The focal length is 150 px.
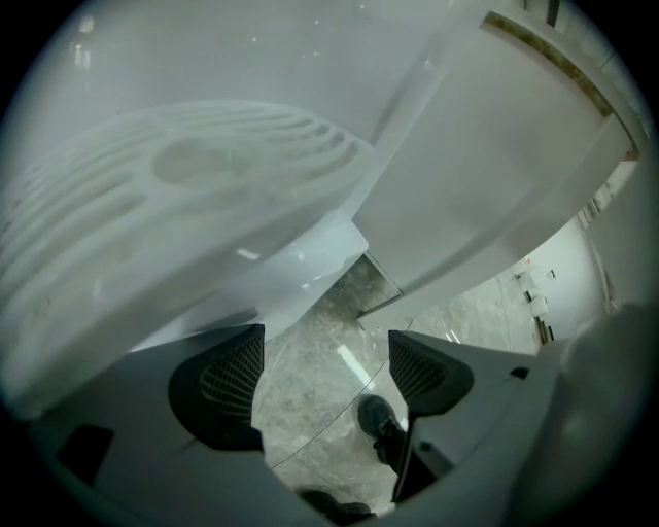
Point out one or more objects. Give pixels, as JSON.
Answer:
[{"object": "white ribbed panel", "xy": [206, 175]}]

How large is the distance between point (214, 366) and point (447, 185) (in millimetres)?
333

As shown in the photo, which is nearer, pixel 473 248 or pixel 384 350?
pixel 473 248

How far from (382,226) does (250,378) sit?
0.35m

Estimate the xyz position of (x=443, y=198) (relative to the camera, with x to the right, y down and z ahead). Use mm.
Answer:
(195, -109, 224)

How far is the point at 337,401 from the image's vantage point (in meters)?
0.34

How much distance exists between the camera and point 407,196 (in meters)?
0.27

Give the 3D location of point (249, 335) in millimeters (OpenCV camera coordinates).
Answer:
(-41, 38, 69)

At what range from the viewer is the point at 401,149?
237 millimetres

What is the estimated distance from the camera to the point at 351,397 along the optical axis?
35.9 centimetres

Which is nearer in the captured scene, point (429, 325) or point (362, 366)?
point (362, 366)

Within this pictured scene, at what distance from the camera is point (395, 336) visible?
78 millimetres

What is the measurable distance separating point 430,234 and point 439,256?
0.156 feet

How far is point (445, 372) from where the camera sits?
40 mm

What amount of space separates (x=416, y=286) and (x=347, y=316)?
0.831ft

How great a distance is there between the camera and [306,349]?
39.7 cm

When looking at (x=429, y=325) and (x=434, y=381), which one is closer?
(x=434, y=381)

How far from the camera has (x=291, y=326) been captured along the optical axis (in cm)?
41.6
